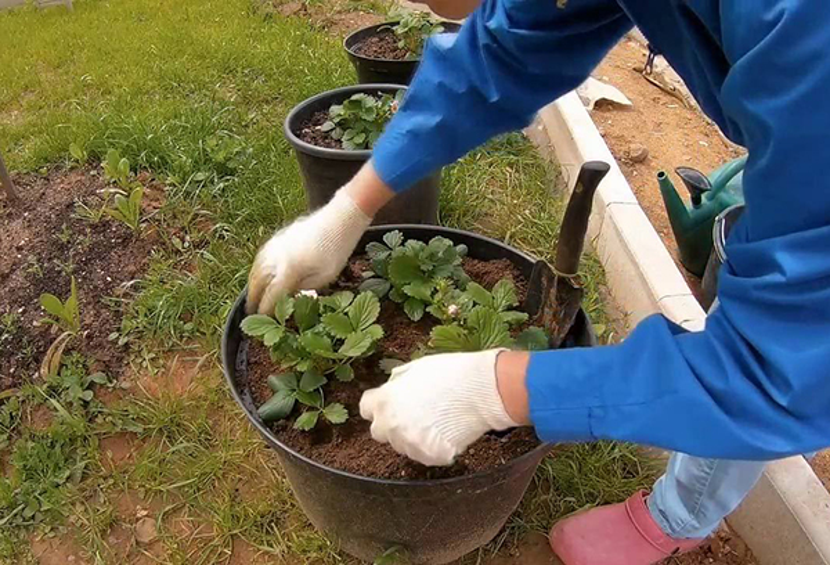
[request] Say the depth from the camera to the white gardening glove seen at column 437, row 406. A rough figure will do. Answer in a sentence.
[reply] The range from the camera to the white gardening glove seen at column 437, row 406 is 4ft.
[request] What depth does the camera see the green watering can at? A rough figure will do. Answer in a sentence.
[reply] The picture puts the green watering can at a depth of 6ft.
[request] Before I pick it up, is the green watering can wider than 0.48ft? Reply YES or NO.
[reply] YES
